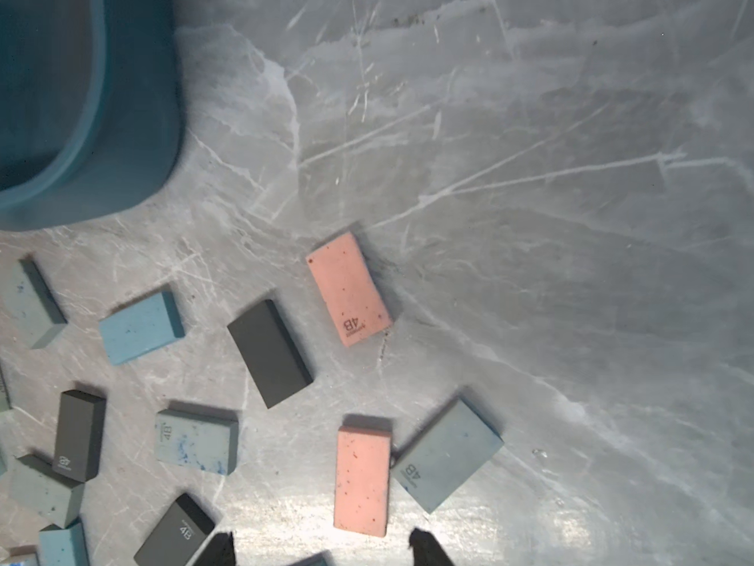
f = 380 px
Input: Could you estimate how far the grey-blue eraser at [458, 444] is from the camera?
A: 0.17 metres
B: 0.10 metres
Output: A: 0.17 metres
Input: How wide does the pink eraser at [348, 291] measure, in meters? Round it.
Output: 0.02 metres
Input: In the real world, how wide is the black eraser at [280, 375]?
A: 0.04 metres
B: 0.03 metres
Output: B: 0.03 metres
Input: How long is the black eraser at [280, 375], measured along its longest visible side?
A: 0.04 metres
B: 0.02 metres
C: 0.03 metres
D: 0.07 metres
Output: A: 0.04 metres
